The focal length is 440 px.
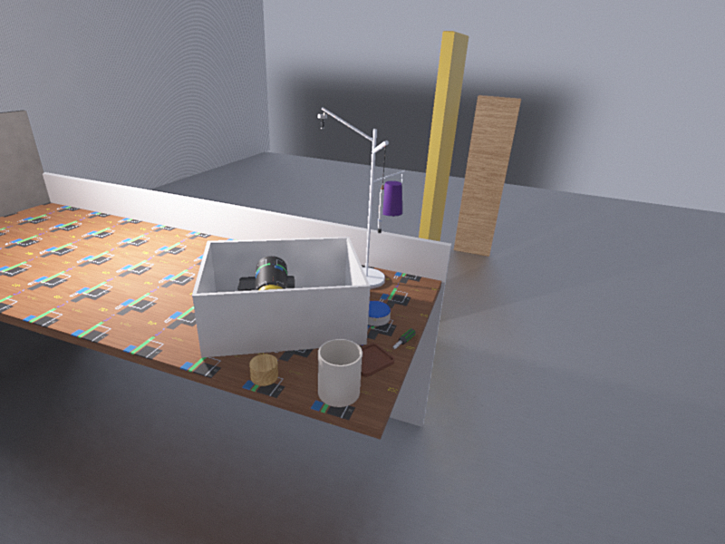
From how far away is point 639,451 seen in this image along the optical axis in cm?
169.2

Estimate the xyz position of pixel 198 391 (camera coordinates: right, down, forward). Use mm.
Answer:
(-697, 508, 1862)

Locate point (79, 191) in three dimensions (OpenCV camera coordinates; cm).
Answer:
(-118.8, -33.6, 183.2)

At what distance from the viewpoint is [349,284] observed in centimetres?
128.3

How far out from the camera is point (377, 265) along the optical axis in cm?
150.2

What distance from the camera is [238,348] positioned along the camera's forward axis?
3.426 ft

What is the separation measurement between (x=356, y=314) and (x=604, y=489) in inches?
46.58

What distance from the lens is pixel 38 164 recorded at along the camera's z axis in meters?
1.837

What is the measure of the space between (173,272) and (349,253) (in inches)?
23.18

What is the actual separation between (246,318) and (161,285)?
18.48 inches

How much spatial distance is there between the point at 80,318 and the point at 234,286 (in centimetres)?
39.9

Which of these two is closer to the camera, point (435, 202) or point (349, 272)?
point (349, 272)

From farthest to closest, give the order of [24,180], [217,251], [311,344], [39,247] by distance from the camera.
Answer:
[24,180] → [39,247] → [217,251] → [311,344]

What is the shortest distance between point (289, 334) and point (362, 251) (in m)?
0.527

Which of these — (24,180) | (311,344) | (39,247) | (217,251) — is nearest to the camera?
(311,344)

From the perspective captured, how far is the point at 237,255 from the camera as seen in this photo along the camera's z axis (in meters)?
1.246

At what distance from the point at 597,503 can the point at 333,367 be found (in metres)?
1.210

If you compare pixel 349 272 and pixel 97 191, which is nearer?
pixel 349 272

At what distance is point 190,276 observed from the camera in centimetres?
138.1

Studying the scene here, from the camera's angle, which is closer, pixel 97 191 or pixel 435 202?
pixel 97 191

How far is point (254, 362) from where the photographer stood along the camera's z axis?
0.968 metres

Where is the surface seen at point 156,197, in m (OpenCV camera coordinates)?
(-0.804, -0.292, 1.704)

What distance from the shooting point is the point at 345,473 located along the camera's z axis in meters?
1.539
